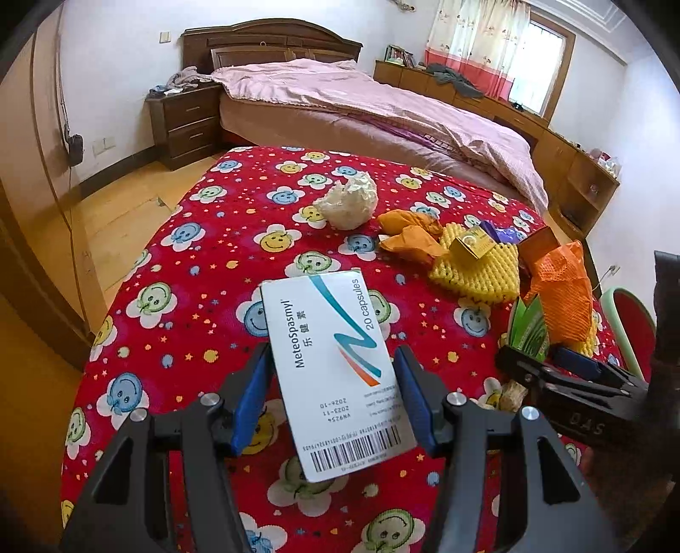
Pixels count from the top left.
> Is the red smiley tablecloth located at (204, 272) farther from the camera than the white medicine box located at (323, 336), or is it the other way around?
My answer is the red smiley tablecloth.
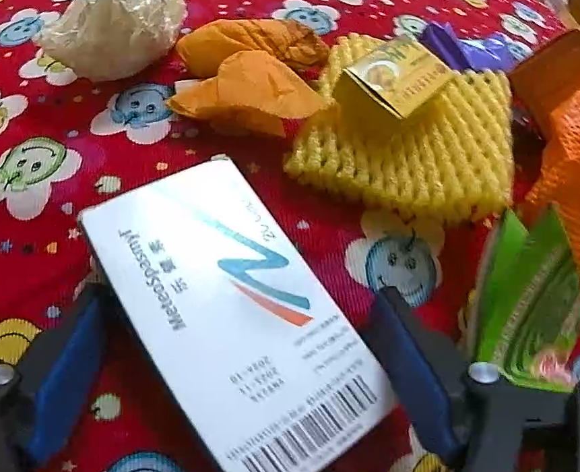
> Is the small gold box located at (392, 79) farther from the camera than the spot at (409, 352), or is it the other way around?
My answer is the small gold box located at (392, 79).
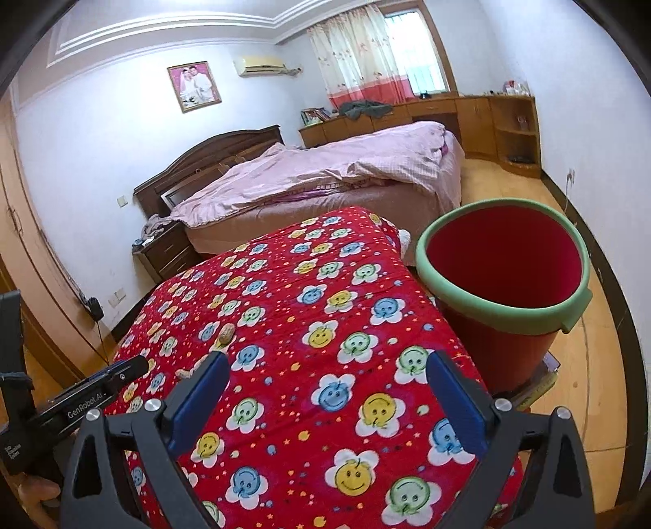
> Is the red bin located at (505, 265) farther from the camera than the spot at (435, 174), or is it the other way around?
My answer is the spot at (435, 174).
